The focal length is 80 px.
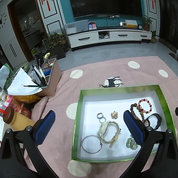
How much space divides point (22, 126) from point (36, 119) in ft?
0.270

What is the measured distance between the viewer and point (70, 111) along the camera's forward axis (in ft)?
0.979

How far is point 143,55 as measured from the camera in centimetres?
124.9

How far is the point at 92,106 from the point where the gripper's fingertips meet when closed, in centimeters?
16.7

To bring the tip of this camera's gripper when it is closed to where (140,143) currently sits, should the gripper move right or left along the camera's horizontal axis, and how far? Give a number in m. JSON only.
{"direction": "right", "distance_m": 0.049}

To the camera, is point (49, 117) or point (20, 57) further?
point (20, 57)

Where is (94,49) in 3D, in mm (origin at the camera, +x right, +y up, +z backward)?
(108, 808, -1583)

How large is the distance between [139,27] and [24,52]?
3.124 meters

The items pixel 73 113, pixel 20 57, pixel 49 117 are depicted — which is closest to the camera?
pixel 49 117

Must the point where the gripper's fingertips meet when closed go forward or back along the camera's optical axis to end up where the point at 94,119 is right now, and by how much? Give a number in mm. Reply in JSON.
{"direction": "forward", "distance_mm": 132}

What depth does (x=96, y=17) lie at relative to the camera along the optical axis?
1.353 meters

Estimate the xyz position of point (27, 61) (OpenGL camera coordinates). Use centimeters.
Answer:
(-182.9, 81.0, -191.1)

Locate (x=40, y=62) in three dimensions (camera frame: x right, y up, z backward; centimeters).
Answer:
(-24.4, 13.2, -35.7)

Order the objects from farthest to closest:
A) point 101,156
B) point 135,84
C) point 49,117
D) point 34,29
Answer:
point 34,29
point 135,84
point 101,156
point 49,117

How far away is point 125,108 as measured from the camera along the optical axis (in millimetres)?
267

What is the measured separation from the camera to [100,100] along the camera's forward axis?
298mm

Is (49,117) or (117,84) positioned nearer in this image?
(49,117)

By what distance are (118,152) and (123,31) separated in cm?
192.6

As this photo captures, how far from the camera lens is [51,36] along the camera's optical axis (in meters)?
1.394

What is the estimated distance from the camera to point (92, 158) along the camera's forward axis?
0.177 m

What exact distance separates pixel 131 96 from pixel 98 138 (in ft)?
0.593

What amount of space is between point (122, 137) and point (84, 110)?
0.156 meters

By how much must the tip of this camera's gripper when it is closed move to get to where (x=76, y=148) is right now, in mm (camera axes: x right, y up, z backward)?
(-31, -118, -40)

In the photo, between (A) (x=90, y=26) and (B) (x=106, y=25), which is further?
(B) (x=106, y=25)

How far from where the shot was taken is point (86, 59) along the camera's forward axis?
1379mm

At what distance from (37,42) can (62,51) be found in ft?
7.068

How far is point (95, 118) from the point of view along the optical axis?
10.48 inches
